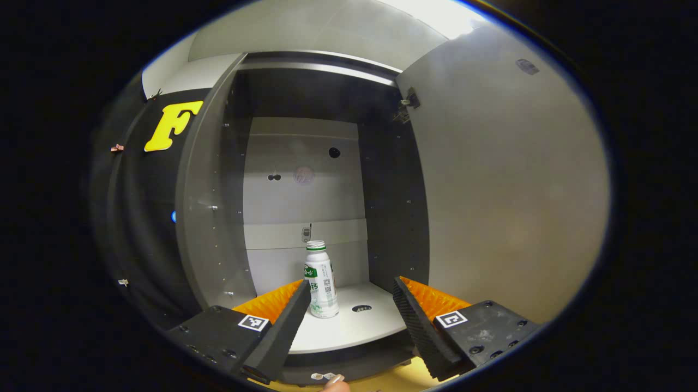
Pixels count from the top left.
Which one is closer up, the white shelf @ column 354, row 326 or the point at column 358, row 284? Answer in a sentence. For the white shelf @ column 354, row 326 versus the point at column 358, row 284, closer to the camera is the white shelf @ column 354, row 326.
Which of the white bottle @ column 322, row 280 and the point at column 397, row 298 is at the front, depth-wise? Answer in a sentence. Comparing the white bottle @ column 322, row 280 with the point at column 397, row 298, the nearer to the camera is the point at column 397, row 298.
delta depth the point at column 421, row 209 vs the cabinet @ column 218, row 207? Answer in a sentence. Taking the cabinet @ column 218, row 207 as the reference, the point at column 421, row 209 is farther away by 69 mm.
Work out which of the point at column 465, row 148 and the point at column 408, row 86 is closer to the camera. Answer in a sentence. Of the point at column 465, row 148 and the point at column 408, row 86, nearest the camera position is the point at column 465, row 148.
